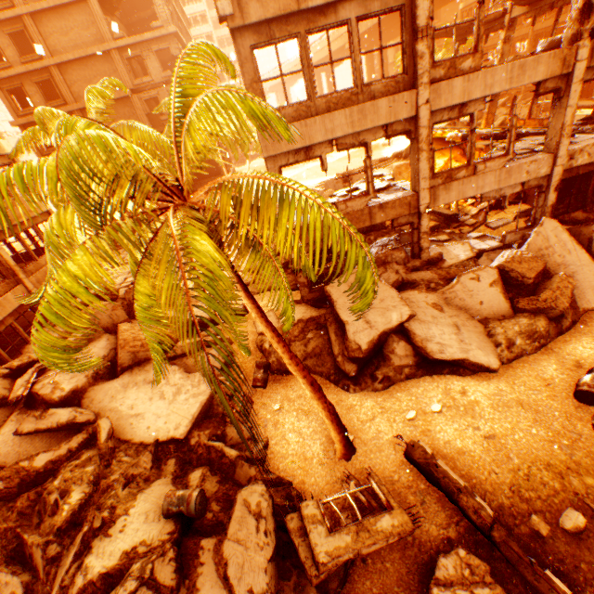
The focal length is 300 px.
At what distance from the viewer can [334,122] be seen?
8.77 meters

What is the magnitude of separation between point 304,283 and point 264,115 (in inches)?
325

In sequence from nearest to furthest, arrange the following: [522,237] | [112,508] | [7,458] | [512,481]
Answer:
[512,481], [112,508], [7,458], [522,237]

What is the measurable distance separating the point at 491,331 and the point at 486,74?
768 centimetres

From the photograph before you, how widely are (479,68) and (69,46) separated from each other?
101 ft

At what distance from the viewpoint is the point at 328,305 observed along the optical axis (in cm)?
1199

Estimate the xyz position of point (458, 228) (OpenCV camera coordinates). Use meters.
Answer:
(8.21, -3.48, 15.15)

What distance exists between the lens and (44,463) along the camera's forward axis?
25.2 feet

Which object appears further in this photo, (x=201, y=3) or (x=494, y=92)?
(x=201, y=3)

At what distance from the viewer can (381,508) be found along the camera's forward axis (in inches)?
242

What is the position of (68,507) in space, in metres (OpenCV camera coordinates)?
(-5.04, 4.63, 6.54)

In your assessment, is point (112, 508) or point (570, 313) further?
point (570, 313)

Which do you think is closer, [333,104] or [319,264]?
[333,104]

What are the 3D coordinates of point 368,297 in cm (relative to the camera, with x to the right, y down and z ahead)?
(101, 1, 418)

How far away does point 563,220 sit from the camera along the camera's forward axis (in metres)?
11.7

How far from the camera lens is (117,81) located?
15555mm

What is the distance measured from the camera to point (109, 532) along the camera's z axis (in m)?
6.28

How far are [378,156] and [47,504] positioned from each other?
61.9 metres

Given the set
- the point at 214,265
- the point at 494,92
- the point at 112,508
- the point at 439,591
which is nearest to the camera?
the point at 214,265

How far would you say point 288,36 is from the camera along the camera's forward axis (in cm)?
776

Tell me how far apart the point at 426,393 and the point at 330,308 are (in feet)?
13.4

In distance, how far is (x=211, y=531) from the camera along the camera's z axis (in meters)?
6.57

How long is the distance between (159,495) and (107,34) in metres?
32.3
